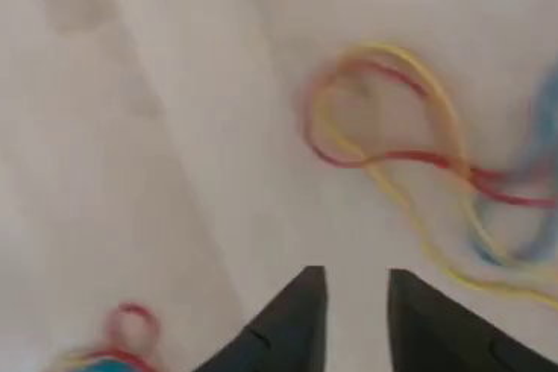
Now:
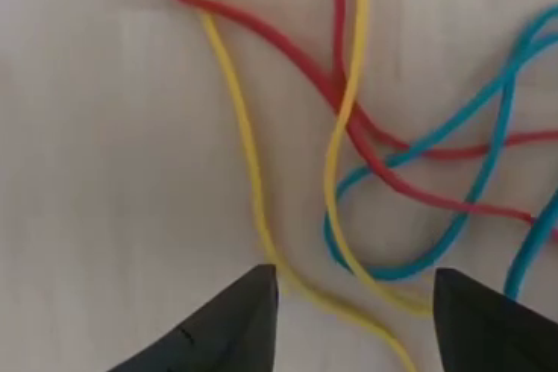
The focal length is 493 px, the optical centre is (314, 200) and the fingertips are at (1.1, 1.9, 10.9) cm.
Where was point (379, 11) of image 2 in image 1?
[460, 111]
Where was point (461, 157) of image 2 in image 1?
[543, 174]
